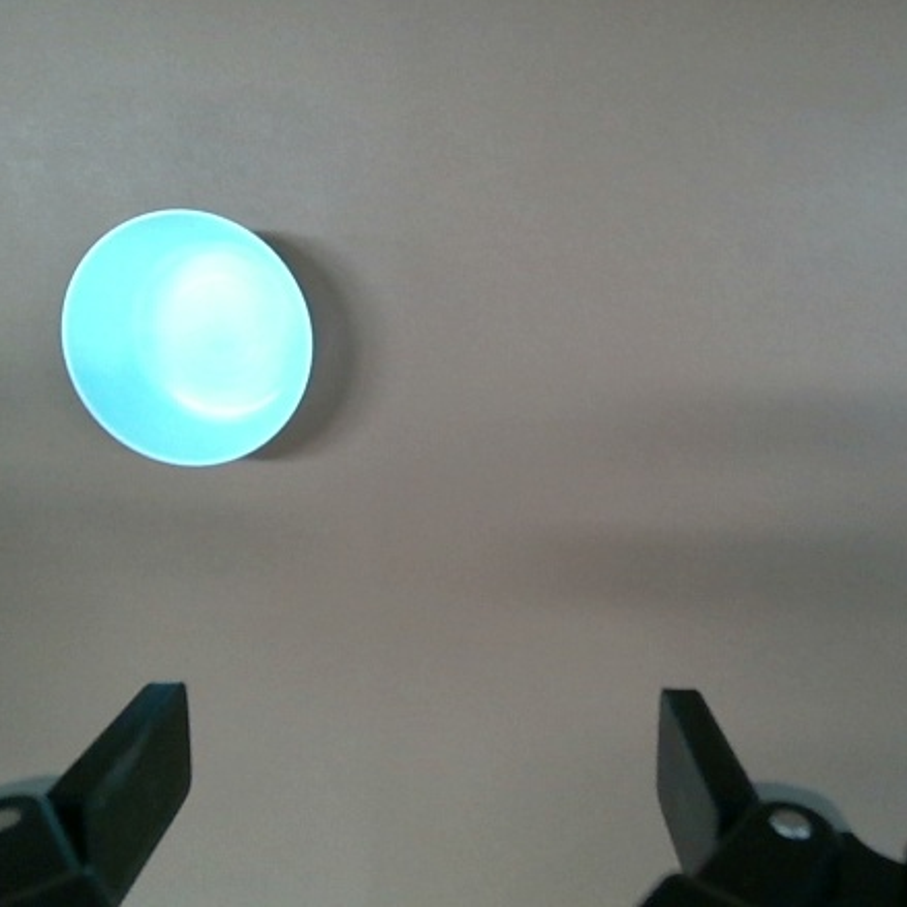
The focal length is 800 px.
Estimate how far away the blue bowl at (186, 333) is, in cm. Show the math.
True span ≈ 12.1 cm
Edge pixels: (186, 211), (186, 463)
Span in pixels = 463 - 211 = 252 px
Distance from the camera = focal length × true span / span in pixels = 800 × 12.1 / 252 = 38.4 cm
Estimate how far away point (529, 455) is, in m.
0.42
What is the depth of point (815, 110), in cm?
38.5
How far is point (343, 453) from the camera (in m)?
0.43
